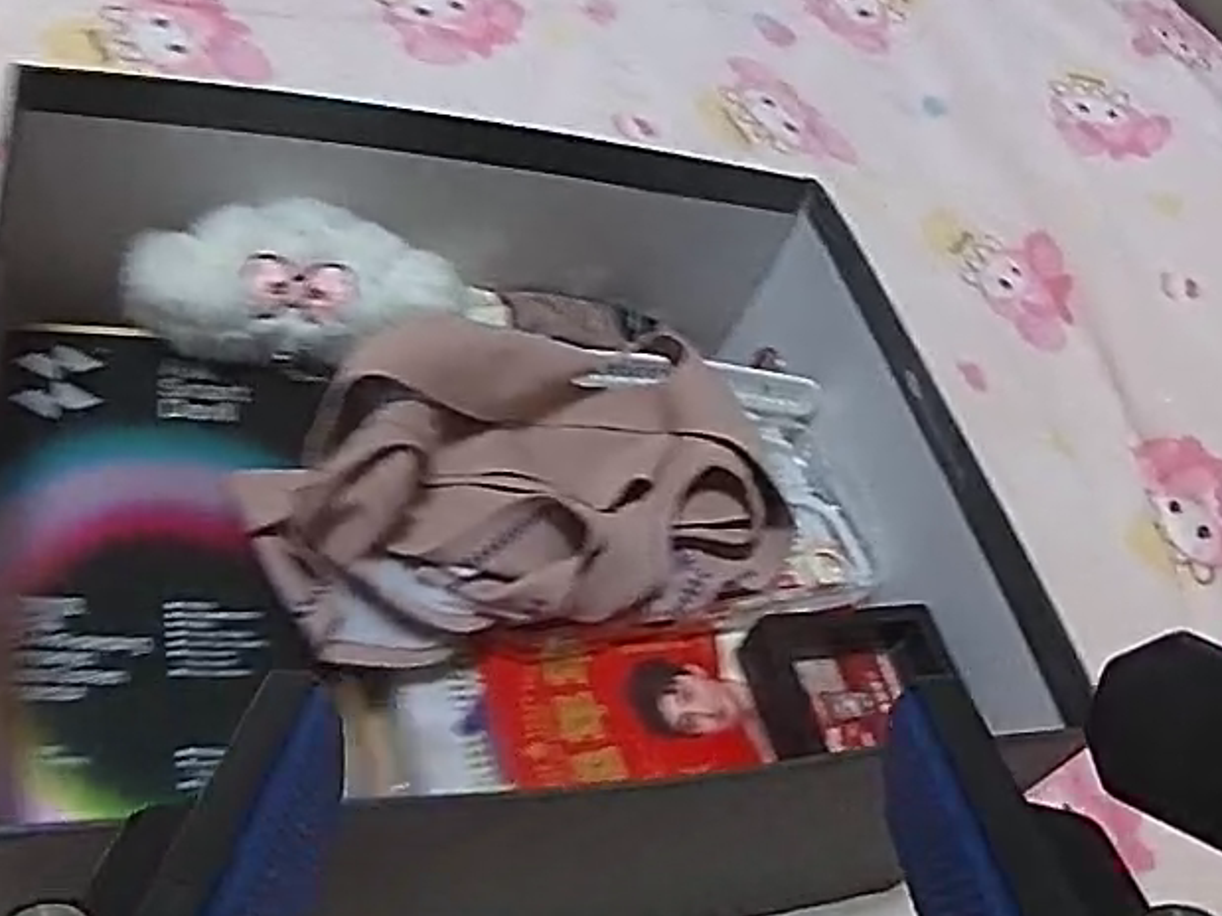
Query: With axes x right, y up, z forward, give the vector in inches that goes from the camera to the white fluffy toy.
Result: [-3.7, 1.4, 14.3]
